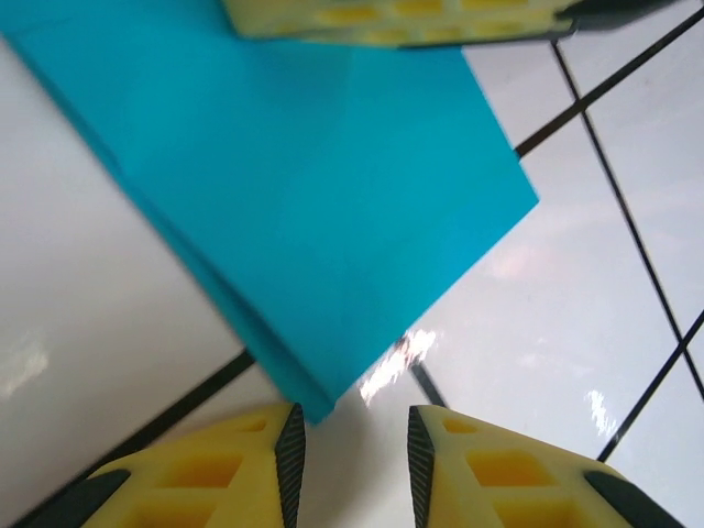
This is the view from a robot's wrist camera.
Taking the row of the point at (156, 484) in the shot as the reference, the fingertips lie above it.
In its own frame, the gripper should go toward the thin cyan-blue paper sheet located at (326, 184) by 0.01m left and 0.04m up.
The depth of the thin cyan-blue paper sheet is 0.10m.
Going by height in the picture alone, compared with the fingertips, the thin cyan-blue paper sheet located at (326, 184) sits higher.
